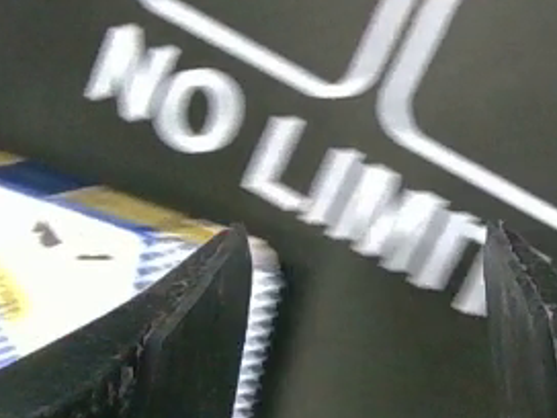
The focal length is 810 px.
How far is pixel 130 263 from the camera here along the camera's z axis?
215 mm

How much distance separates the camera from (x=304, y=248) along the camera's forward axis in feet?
0.719

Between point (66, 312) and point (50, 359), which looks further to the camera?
point (66, 312)

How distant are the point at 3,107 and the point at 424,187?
0.423 feet

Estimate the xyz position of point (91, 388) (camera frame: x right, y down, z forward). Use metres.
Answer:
(-0.018, 0.018, 0.085)

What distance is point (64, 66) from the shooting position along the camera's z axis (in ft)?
0.785

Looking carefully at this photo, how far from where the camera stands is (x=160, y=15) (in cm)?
22.5

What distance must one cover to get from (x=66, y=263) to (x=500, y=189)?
115 mm

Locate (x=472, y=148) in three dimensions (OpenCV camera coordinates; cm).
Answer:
(4.9, -1.5, 19.8)

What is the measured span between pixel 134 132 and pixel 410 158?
0.080m

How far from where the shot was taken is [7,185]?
22.8cm

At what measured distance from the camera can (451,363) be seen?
20.8 centimetres

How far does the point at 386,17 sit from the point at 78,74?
0.092 m

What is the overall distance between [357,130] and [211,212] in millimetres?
48

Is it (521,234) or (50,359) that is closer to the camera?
(50,359)

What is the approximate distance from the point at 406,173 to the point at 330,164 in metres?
0.021

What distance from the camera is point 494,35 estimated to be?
191 millimetres

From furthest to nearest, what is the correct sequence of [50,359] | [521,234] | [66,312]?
[66,312] > [521,234] > [50,359]

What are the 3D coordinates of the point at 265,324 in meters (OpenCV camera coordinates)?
(-0.003, 0.029, 0.208)

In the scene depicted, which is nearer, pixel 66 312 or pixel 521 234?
pixel 521 234

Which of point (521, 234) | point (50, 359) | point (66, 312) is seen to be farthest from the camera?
point (66, 312)

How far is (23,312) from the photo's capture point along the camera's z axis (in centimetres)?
23.0

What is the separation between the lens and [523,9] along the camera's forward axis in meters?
0.187
